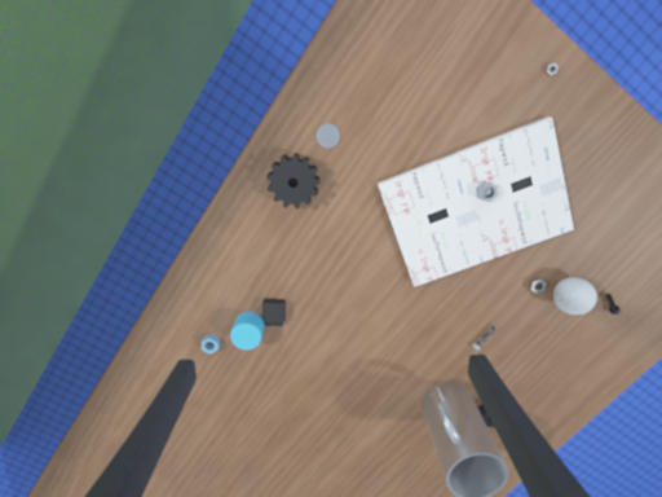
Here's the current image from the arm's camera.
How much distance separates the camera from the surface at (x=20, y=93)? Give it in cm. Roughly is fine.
approx. 49 cm
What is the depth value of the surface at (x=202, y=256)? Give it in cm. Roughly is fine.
approx. 46 cm
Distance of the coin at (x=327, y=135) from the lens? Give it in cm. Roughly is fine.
approx. 41 cm
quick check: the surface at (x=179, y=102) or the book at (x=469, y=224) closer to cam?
the book at (x=469, y=224)
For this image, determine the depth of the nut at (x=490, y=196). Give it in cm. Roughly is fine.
approx. 43 cm
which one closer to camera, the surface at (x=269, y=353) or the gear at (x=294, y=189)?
the gear at (x=294, y=189)
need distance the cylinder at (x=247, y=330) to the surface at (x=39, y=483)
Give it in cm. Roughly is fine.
approx. 41 cm
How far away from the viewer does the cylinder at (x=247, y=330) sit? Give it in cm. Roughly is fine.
approx. 46 cm
